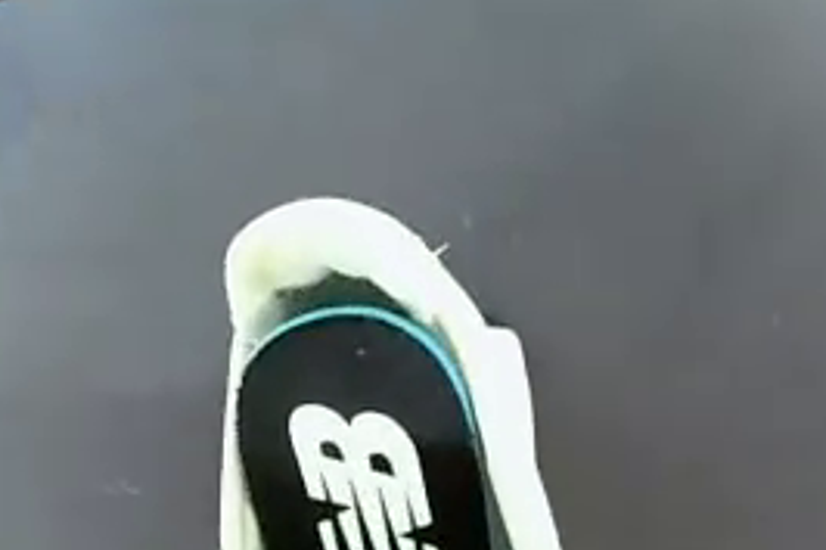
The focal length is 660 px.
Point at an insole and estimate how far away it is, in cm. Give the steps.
Pixel: (358, 449)
Endpoints: (248, 486), (480, 458)
Size in pixels = sqrt((480 - 248)**2 + (486 - 458)**2) = 234 px
Actual size ~ 5.8 cm
Depth = focal length * actual size / size in pixels = 660 * 5.8 / 234 = 16.4 cm
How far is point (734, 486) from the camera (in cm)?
22.2
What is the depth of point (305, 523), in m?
0.160
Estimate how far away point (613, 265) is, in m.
0.255
